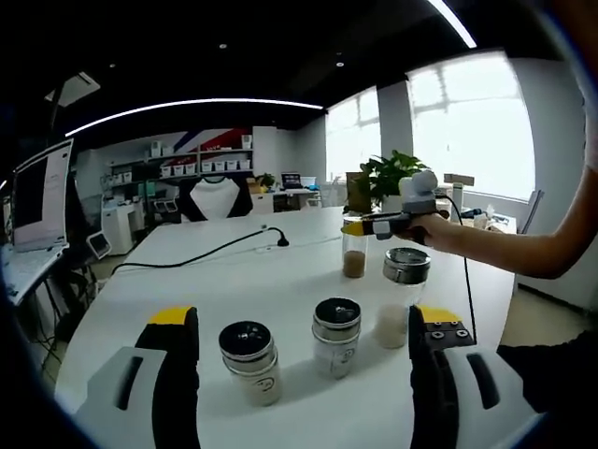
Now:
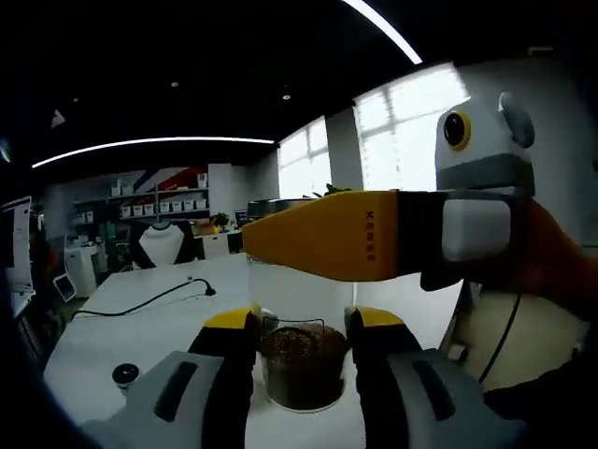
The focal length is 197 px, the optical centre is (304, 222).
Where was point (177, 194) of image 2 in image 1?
[221, 154]
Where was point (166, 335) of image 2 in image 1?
[245, 285]
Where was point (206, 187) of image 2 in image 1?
[250, 148]
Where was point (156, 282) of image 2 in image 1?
[212, 234]
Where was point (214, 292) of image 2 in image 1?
[287, 243]
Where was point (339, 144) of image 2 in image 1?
[391, 116]
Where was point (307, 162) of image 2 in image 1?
[357, 130]
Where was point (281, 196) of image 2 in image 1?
[327, 161]
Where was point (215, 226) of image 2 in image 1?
[261, 186]
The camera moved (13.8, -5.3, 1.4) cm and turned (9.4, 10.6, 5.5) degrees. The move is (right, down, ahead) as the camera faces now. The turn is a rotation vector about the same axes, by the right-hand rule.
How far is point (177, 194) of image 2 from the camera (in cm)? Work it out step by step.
Match in image 1: (221, 154)
Lens distortion: too large to triangulate
Depth by eye: about 418.7 cm
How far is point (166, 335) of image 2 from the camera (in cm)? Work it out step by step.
Match in image 1: (245, 285)
Lens distortion: too large to triangulate
Depth by eye: about 30.0 cm
